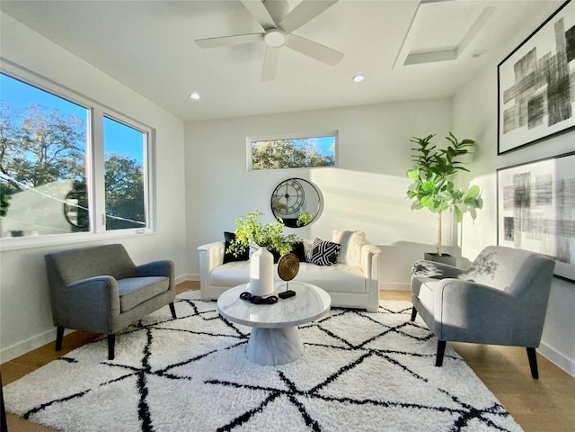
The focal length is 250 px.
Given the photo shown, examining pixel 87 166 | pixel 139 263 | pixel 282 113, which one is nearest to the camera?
pixel 87 166

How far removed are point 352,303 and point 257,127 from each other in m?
2.89

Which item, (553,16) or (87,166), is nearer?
(553,16)

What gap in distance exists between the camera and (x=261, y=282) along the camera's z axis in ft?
6.37

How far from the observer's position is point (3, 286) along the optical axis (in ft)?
6.23

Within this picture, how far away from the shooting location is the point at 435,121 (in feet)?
11.3

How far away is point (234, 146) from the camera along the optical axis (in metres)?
4.02

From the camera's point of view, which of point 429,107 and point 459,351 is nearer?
point 459,351

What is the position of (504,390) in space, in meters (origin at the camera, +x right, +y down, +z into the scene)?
(1.36, 1.09, 1.57)

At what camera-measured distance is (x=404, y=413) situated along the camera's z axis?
136 centimetres

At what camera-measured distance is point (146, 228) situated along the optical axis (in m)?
3.47

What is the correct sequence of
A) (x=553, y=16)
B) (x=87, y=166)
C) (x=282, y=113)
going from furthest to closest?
(x=282, y=113) > (x=87, y=166) > (x=553, y=16)

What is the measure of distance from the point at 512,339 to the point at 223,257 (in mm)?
2859

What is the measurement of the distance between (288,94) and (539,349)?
3524 millimetres

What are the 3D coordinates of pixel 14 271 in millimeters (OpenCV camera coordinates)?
(-2144, 434, 1971)

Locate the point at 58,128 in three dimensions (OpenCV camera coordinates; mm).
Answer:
(-2169, -831, 2377)

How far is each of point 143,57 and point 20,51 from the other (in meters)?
0.88

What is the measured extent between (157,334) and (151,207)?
1.89 metres

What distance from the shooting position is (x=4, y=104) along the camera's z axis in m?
1.99

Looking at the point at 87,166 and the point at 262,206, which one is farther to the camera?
the point at 262,206

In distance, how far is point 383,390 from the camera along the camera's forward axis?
60.2 inches

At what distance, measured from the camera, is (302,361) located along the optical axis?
1815 millimetres

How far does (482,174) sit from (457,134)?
793 mm
